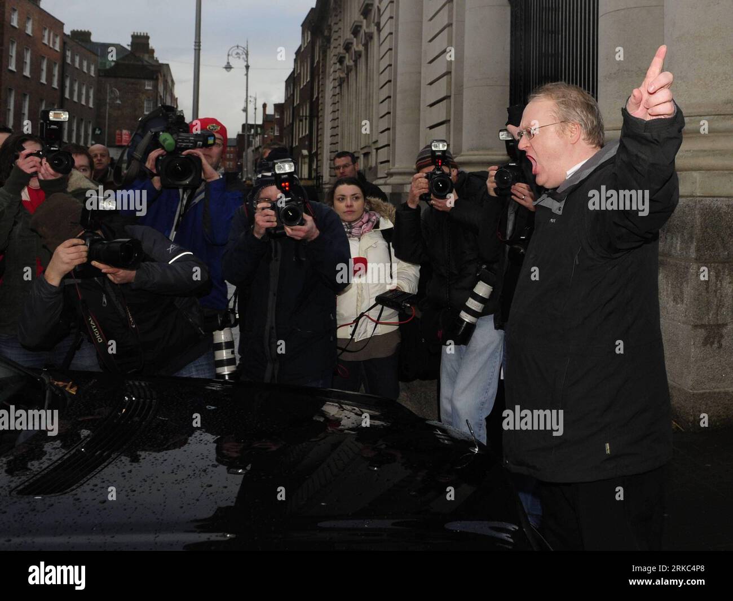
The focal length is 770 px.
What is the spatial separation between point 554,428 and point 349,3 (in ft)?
97.5

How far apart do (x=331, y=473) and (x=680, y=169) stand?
439 cm

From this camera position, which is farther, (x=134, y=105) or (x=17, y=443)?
(x=134, y=105)

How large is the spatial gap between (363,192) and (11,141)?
7.07 ft

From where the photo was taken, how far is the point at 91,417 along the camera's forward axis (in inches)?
96.3

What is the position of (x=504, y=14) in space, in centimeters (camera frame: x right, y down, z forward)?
(183, -377, 1013)

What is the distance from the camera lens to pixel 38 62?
50188 millimetres

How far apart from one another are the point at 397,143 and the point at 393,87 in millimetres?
1597

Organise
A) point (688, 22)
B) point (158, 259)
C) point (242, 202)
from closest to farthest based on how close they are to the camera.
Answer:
point (158, 259) → point (242, 202) → point (688, 22)

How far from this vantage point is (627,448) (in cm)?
238

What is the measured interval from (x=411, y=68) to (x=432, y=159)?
10959mm

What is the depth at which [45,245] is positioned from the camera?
12.3 ft

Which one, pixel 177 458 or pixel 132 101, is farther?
pixel 132 101

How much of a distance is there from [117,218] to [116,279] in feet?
1.79

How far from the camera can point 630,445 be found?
238 centimetres

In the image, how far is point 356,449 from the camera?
245 cm

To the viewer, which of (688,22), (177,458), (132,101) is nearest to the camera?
(177,458)

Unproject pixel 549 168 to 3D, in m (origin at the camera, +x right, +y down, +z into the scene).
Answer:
(0.59, -0.43, 2.49)

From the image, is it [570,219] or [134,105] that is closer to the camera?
[570,219]

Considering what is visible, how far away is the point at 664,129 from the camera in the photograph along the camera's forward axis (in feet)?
6.64

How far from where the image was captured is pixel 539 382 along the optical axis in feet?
8.05

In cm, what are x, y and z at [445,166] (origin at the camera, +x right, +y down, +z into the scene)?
(46, -79, 450)

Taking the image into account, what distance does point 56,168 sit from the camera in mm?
4148
